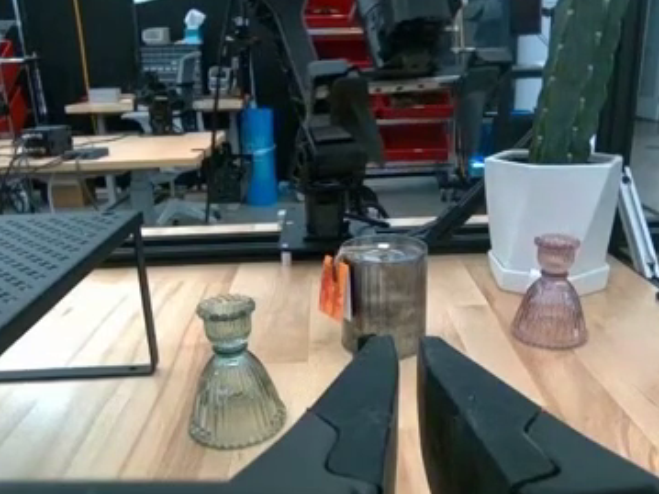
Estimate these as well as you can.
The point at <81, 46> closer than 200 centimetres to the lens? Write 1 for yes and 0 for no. 0
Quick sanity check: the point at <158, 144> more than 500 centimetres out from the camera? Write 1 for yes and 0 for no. 0
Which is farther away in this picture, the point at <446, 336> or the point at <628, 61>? point at <628, 61>
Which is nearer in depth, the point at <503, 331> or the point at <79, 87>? point at <503, 331>
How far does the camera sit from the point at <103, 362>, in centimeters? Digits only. 52.5
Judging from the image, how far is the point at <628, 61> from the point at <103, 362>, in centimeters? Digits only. 63.5
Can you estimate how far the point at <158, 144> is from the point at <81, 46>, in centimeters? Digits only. 237.3
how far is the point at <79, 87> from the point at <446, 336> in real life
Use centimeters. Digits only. 448.8
